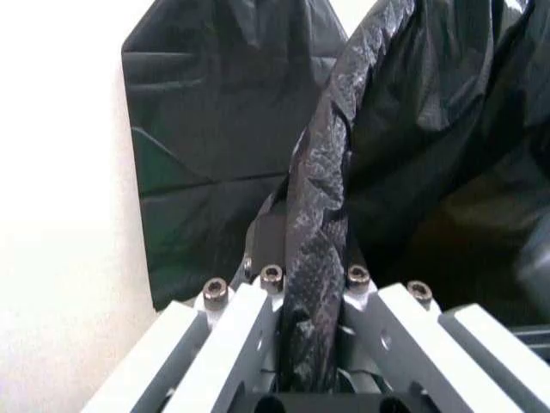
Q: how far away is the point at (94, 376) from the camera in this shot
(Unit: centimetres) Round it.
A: 38
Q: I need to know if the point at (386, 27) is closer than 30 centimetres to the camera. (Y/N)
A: Y
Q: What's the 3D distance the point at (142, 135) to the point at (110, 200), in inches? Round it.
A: 3
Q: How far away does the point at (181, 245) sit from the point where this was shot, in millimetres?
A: 359
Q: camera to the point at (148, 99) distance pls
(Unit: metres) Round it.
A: 0.31
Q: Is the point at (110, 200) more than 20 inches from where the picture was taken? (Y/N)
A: N
